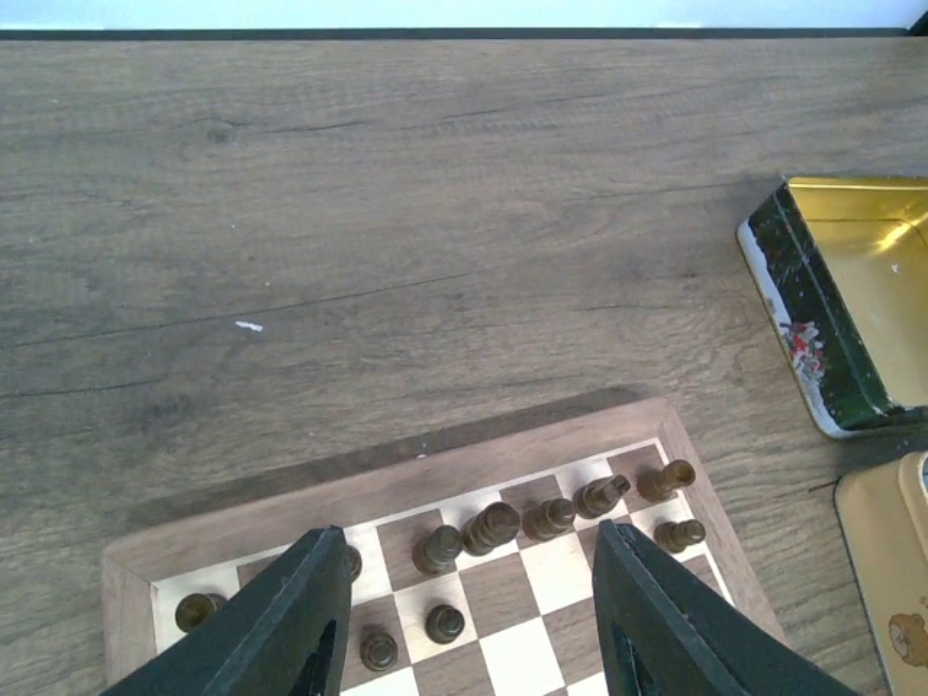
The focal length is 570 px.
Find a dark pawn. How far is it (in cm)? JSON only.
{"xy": [445, 622], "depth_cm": 23.4}
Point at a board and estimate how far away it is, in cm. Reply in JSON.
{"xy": [527, 644], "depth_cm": 25.0}
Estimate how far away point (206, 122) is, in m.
0.37
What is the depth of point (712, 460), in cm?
33.6
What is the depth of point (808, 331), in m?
0.36
